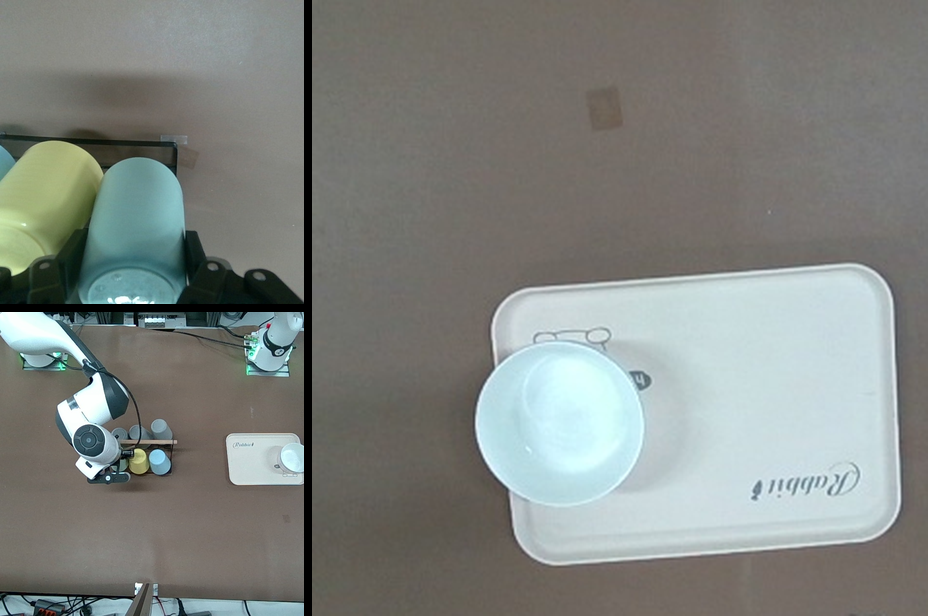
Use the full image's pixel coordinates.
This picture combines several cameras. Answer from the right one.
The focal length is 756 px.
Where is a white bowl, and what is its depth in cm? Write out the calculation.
Position in the image: (558, 428)
Edge pixels: (476, 424), (643, 424)
Size in the image = 643 - 476 = 167 px
Actual size ≈ 11.9 cm
Depth = focal length × actual size / size in the image = 756 × 11.9 / 167 = 53.9 cm
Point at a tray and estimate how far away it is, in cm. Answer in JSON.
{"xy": [787, 401], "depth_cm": 58.6}
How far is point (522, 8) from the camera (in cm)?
54.9
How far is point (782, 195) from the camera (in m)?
0.567
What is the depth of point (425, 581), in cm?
60.6
